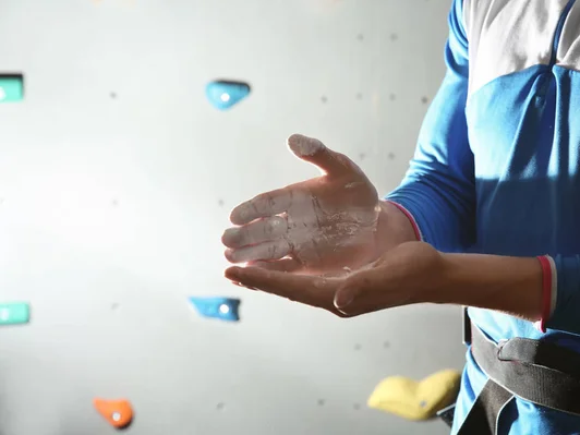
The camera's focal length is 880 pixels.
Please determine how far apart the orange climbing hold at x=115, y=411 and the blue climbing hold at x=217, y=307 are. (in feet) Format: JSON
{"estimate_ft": 1.1}
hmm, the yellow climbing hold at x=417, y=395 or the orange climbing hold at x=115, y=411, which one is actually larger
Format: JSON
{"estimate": "yellow climbing hold"}
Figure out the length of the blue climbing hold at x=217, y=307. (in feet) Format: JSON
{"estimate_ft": 0.3}
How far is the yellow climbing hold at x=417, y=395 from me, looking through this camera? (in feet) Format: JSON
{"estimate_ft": 6.2}
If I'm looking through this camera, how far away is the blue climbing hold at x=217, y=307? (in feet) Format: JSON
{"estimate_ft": 6.2}
